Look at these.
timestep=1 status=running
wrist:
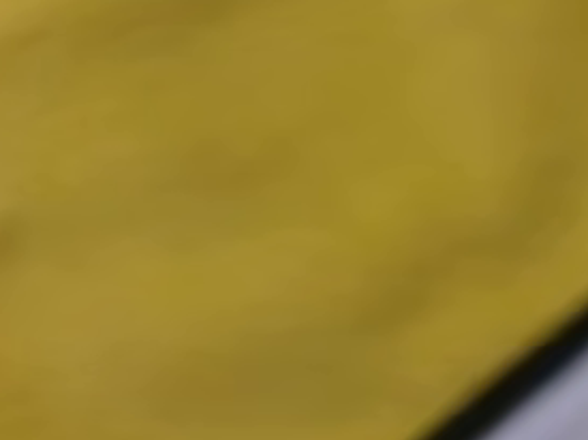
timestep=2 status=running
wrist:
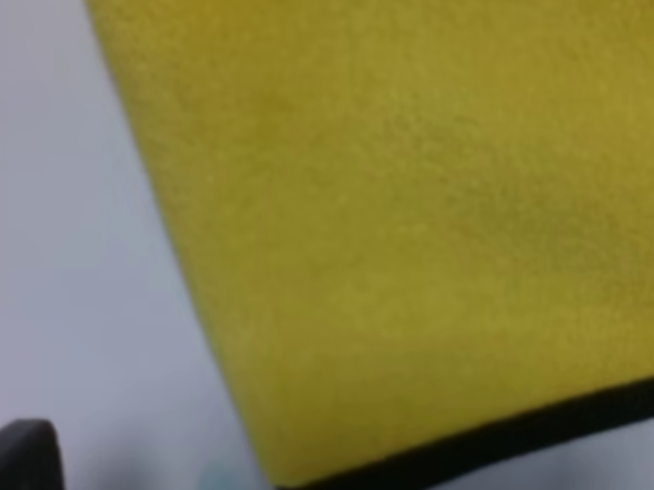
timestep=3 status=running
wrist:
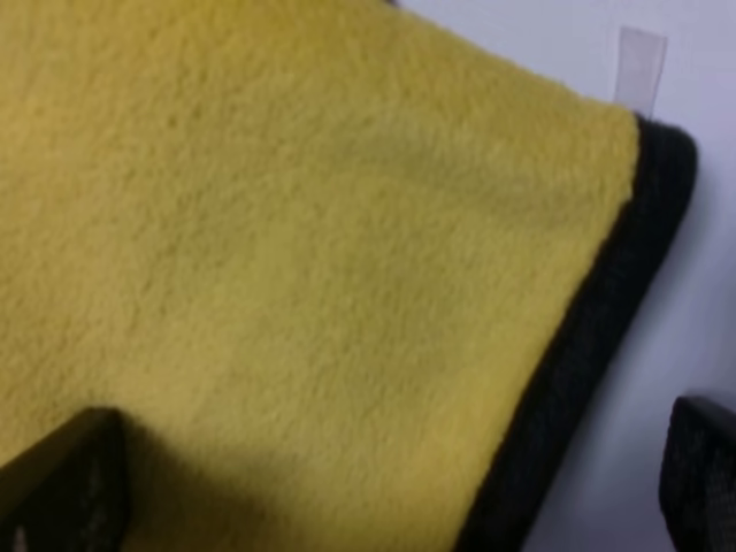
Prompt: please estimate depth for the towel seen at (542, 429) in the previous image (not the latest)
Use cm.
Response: 18.9

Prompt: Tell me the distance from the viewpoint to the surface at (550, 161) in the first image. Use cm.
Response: 30.3

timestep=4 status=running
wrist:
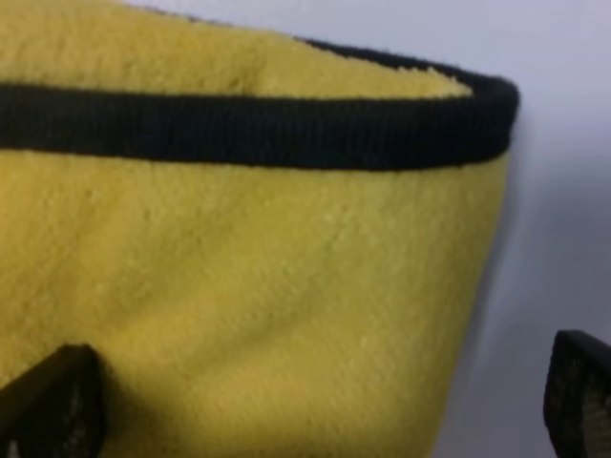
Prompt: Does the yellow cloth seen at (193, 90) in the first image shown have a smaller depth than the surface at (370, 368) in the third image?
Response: no

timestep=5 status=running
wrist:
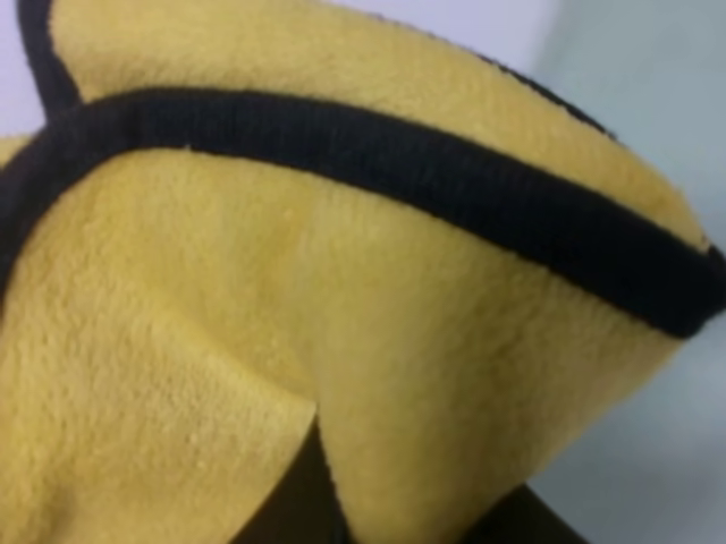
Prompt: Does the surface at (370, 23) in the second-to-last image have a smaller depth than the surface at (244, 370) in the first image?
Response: yes

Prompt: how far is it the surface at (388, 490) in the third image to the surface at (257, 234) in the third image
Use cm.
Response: 4.5

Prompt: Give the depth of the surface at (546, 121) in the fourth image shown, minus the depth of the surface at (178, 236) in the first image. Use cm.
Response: -19.4

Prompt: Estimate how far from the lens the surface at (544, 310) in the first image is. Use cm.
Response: 30.6

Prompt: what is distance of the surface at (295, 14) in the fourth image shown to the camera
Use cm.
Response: 9.8

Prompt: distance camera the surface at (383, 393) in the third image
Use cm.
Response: 10.9

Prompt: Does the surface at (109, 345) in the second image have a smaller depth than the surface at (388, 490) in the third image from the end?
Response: no

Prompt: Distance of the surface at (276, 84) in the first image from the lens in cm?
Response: 30.2

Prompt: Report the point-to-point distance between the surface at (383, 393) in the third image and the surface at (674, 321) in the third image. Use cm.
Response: 5.1

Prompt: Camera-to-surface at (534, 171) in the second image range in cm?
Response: 16.9

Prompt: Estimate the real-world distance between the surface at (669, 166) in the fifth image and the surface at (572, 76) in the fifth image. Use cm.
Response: 3.9

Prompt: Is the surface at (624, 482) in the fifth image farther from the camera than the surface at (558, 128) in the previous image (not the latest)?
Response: yes

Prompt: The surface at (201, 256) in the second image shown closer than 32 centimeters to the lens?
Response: yes

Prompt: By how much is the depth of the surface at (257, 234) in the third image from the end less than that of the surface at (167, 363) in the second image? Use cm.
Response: 8.0

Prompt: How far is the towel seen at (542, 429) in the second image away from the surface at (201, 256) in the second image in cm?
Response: 8.1

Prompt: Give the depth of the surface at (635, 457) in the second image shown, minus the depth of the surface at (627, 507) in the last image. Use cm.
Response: -2.9

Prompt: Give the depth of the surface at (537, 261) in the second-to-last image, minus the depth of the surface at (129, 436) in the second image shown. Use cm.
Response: -7.4

